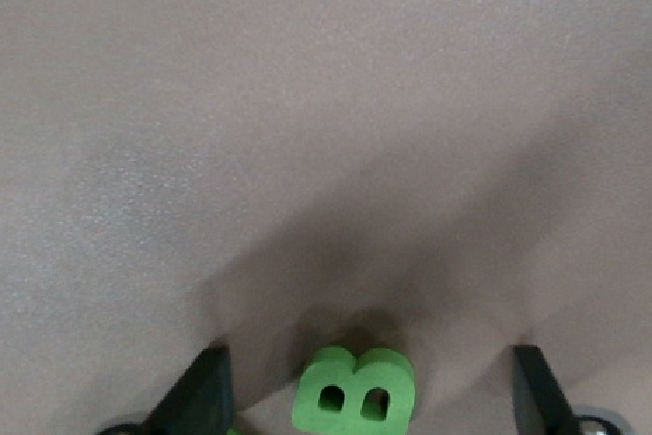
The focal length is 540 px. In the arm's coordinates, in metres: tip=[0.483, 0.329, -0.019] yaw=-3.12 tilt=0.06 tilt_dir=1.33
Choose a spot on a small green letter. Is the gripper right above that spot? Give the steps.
Small green letter: pixel (352, 400)
Spot straight below the gripper: (371, 362)
Gap right in the picture: about -0.003 m
Gap up in the picture: about 0.002 m
Picture right, in the arm's axes = (cos(yaw), sin(yaw)) = (cos(-3.12), sin(-3.12)) = (-1.000, -0.022)
Picture up, in the arm's axes = (-sin(yaw), cos(yaw)) = (0.022, -1.000)
Move = gap right * picture right + gap up * picture up = -0.003 * (-1.000, -0.022) + 0.002 * (0.022, -1.000) = (0.003, -0.002) m
New position = tip + move = (0.483, 0.329) + (0.003, -0.002) = (0.486, 0.327) m
Length of the move = sqrt(0.003^2 + (-0.002)^2) = 0.004 m
Lined up (within 0.02 m)? 0.004 < 0.02, so yes
